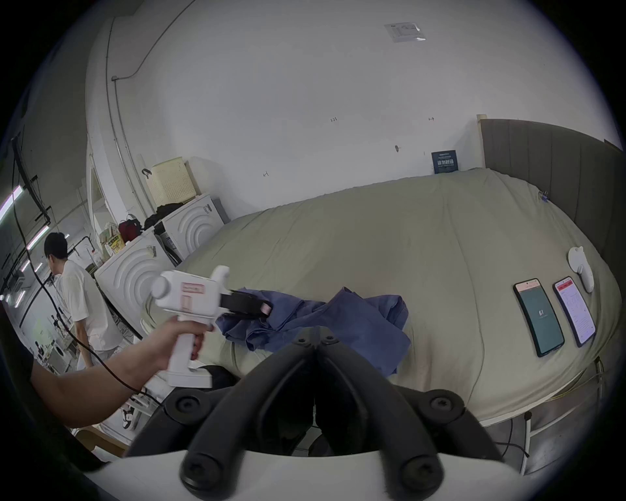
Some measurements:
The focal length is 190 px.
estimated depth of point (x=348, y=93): 85 centimeters.
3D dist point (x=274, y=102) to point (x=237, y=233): 95 centimeters.
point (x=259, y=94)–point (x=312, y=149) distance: 60 centimeters.
